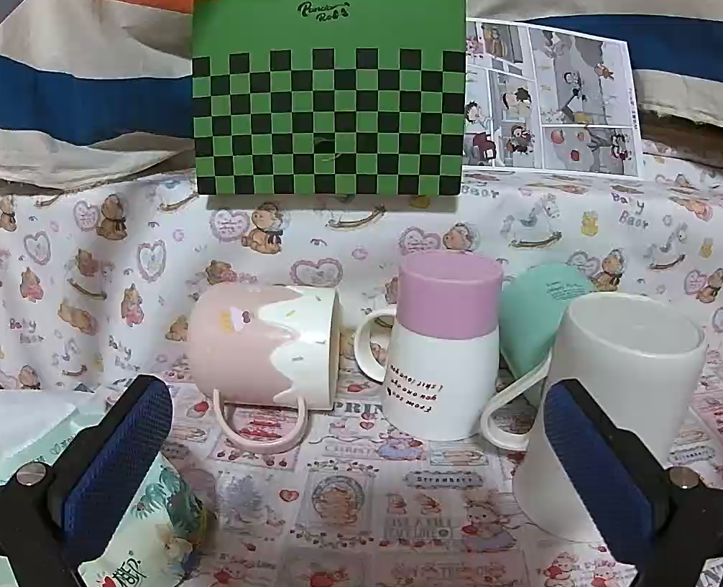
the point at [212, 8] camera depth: 21.9cm
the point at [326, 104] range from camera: 24.8cm
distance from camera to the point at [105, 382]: 34.7cm
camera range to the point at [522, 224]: 29.6cm
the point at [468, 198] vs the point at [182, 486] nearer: the point at [182, 486]
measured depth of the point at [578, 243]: 29.9cm
